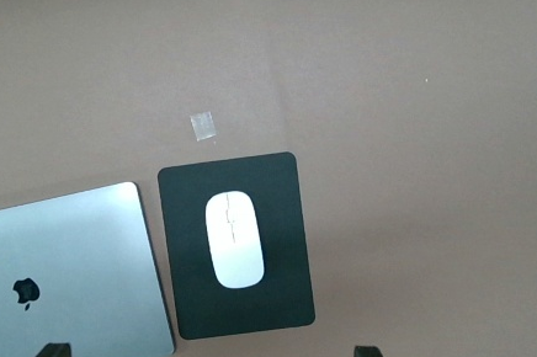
What gripper opening do I need for the mouse (m)? A rough figure will do. 0.06 m
How much is the distance from the mouse at (x=237, y=240) to the laptop at (x=32, y=289) (m)? A rough figure will do. 0.25 m
How big is the mouse along its longest side (m)? A rough figure will do. 0.11 m
